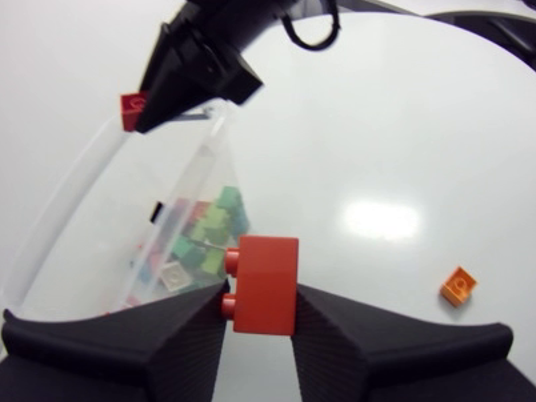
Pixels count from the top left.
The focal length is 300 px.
(1) From the image, estimate how long the red brick really is. [meters] Just the number.
Solution: 0.034
(2) The red brick is how far from the camera in meters? Just the number.
Solution: 0.100
(3) Looking at the picture, what's the actual width of the red brick in meters? Just the number.
Solution: 0.021
